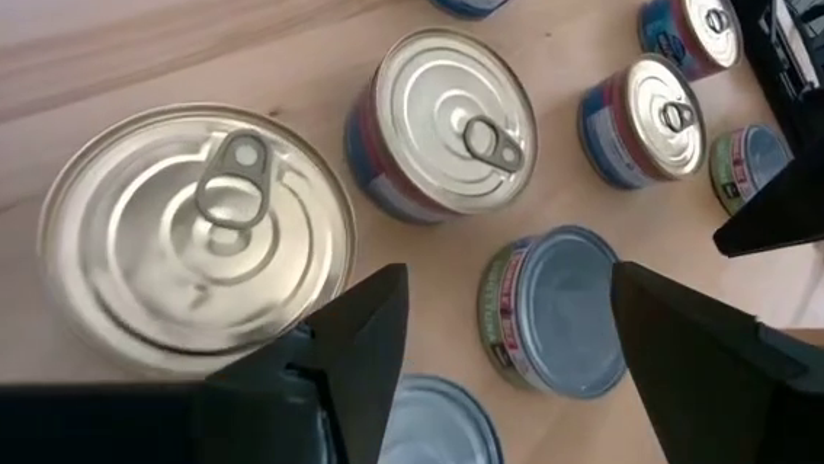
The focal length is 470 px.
Quick check: width of the silver-lidded can at (432, 109)? Reply in plain English.
Something like 9.3 cm.
What's the 3D distance the gold pull-tab can at (198, 237) to the silver-lidded can at (432, 109)? Reply in plain English.
Close to 10.6 cm.
